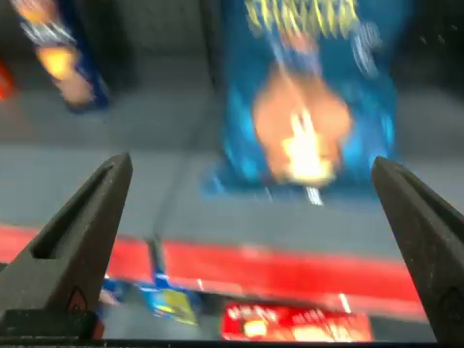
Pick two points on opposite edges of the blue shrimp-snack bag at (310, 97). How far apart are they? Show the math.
Actual size ≈ 15.2 cm
Edges: (226, 92), (395, 103)
Size in the image = √((395 - 226)² + (103 - 92)²) = 169 px
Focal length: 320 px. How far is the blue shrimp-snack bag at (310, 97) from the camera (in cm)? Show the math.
Depth = focal length × actual size / size in the image = 320 × 15.2 / 169 = 28.8 cm
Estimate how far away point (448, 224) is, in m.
0.090
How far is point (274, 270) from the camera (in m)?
0.280
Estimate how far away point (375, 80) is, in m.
0.280
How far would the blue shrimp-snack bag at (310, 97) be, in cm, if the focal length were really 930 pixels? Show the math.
Depth = focal length × actual size / size in the image = 930 × 15.2 / 169 = 83.6 cm
